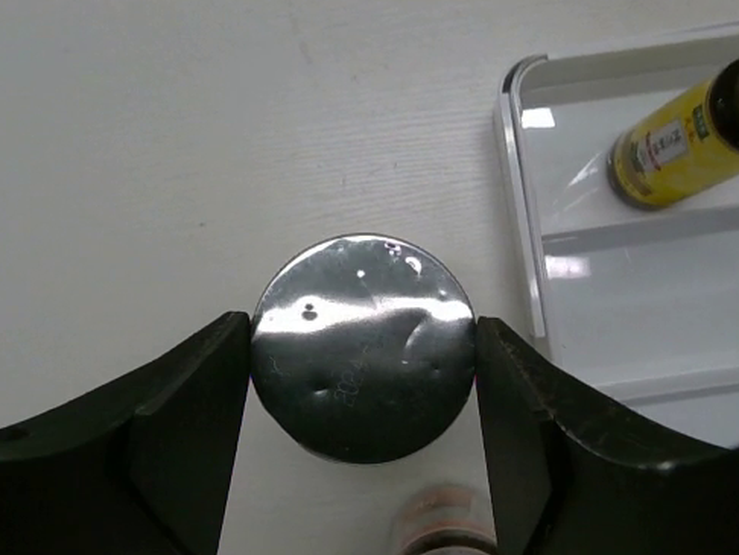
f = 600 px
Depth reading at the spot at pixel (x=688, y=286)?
approx. 0.300 m
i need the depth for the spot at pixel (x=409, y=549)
approx. 0.242 m
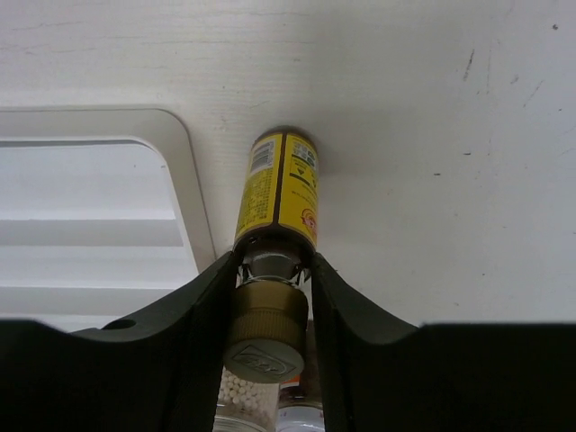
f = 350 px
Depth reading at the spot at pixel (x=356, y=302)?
approx. 0.092 m
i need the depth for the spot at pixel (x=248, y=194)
approx. 0.175 m
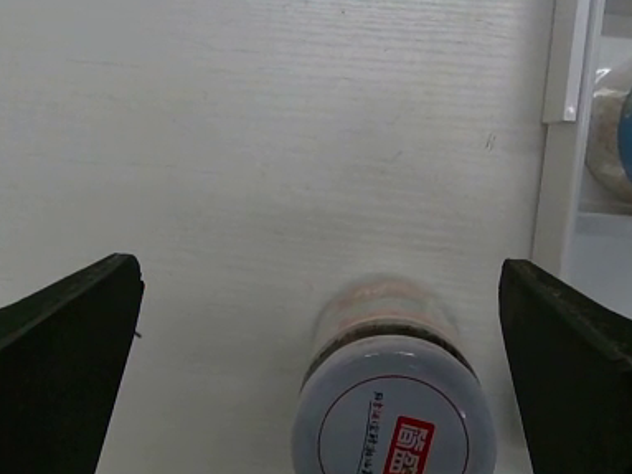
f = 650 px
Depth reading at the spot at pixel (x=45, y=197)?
approx. 0.287 m
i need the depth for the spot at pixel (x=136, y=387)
approx. 0.298 m
